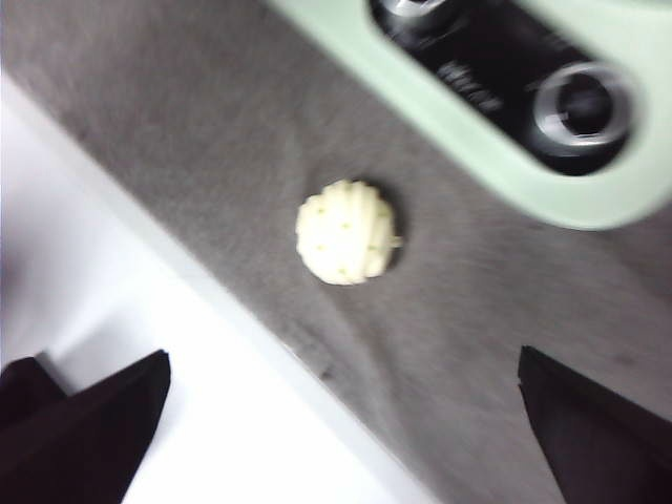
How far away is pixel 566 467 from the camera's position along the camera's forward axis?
101 millimetres

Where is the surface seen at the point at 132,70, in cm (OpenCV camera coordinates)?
(-13.5, -11.5, 30.3)

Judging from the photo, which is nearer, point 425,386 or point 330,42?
point 330,42

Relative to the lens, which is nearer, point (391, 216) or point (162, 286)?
point (391, 216)

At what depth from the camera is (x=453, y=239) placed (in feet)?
0.867

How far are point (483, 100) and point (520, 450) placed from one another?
18.3cm

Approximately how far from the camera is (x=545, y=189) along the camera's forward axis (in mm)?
202

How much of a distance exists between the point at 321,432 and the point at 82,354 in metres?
0.166

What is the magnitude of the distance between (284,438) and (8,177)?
0.834 ft

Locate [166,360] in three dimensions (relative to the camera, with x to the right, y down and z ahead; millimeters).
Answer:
(-46, 28, 122)

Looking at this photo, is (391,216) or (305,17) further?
(391,216)

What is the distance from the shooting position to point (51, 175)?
0.316 m

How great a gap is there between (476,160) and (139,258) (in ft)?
0.707

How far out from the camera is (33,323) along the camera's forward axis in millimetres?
319

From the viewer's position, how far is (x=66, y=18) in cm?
31.4

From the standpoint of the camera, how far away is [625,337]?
24.5 cm

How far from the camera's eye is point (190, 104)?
0.295 meters

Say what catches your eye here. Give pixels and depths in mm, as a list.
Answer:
- ridged bun [347, 232]: 247 mm
- bench [190, 138]: 295 mm
